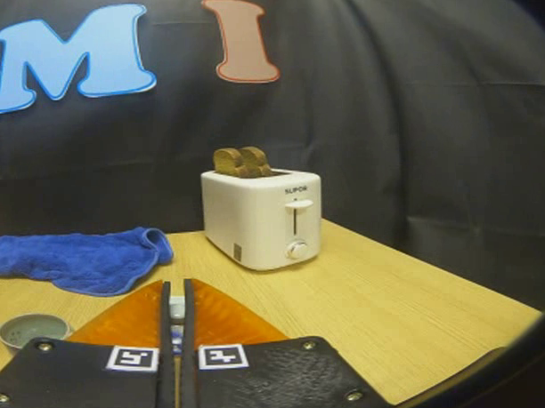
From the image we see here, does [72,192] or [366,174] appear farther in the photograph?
[366,174]

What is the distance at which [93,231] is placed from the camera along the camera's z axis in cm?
42.7

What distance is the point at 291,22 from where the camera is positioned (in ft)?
1.612

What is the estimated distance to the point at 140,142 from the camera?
42.1cm

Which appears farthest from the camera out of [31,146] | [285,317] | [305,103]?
[305,103]

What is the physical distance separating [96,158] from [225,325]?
43.8 centimetres

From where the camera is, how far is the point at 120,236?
390 millimetres

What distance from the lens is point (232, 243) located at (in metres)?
0.382

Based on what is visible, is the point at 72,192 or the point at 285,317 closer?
the point at 285,317

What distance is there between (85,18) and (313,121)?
53.1cm

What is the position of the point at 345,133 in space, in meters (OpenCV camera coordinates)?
(0.190, -0.178, 0.603)

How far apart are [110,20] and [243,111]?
338mm

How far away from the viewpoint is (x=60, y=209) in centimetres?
38.4

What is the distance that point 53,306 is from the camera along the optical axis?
211mm

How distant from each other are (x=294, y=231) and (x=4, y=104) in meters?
0.558

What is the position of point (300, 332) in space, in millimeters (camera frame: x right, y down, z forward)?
(42, 138, 234)

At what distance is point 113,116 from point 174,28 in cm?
23.8

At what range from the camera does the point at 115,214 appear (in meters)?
0.437

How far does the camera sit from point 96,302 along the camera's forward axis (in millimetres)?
244

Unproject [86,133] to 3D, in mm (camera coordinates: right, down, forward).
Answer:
(-311, -143, 370)

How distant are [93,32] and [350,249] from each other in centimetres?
63.9

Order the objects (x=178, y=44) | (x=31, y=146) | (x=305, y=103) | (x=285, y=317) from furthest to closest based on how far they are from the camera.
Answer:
(x=305, y=103), (x=178, y=44), (x=31, y=146), (x=285, y=317)
